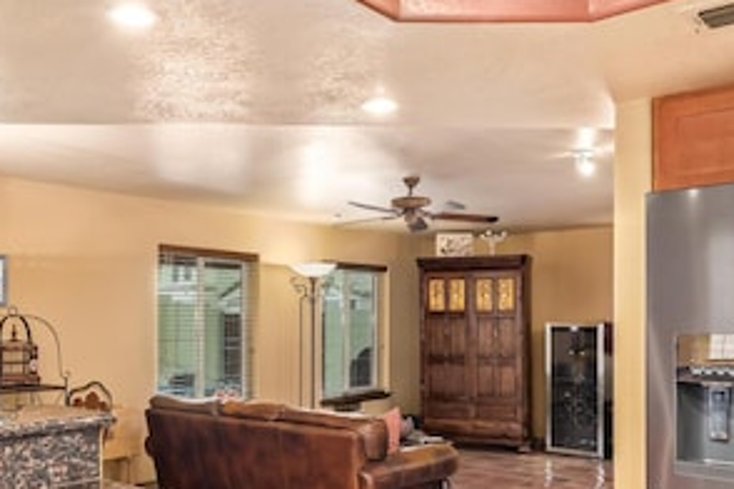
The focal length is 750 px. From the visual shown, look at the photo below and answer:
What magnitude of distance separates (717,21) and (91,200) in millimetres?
5047

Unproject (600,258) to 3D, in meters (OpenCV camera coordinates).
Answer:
(2.60, 0.19, 8.72)

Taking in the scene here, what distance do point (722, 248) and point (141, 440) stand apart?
490 centimetres

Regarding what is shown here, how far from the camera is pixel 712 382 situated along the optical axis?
2.31 meters

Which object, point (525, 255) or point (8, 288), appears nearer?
point (8, 288)

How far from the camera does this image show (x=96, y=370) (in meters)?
5.88

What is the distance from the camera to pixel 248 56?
233 centimetres

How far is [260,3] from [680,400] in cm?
170

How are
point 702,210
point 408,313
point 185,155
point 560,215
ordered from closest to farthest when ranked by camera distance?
point 702,210
point 185,155
point 560,215
point 408,313

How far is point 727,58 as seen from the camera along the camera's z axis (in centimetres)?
238

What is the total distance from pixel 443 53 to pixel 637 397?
136cm

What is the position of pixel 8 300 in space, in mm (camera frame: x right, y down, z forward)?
(-2697, 425, 5359)

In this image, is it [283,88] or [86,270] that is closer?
[283,88]

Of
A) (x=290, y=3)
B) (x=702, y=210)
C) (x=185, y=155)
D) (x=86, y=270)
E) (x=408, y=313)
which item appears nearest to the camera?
(x=290, y=3)

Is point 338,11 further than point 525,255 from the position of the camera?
No

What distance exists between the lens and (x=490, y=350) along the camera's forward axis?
870 centimetres

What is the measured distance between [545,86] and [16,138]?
3144 mm

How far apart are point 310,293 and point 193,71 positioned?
18.9ft

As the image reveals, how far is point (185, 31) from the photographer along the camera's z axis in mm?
2129

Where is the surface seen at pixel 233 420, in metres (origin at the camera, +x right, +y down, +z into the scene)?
(-0.90, 1.17, 4.80)

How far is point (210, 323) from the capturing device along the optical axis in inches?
281

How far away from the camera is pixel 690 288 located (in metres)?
2.36

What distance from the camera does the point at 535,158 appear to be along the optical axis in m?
5.14
